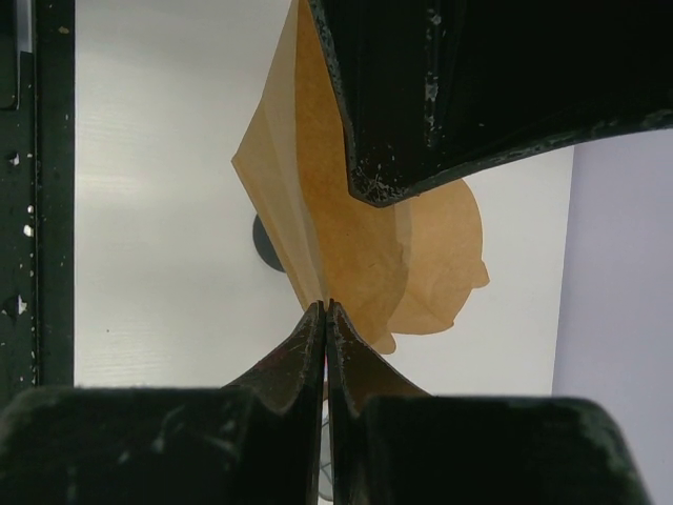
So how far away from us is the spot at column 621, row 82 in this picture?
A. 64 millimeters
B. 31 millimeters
A.
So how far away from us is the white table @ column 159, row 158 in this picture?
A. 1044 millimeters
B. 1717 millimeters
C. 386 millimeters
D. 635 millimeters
C.
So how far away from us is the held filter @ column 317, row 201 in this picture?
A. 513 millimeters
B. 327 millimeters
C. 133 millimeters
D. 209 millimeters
C.
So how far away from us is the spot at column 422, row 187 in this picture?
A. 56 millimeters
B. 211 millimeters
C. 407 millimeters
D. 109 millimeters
D.
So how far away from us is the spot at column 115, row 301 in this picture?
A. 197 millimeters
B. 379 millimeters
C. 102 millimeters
B.
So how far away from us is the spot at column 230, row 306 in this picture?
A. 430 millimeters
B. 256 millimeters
A.
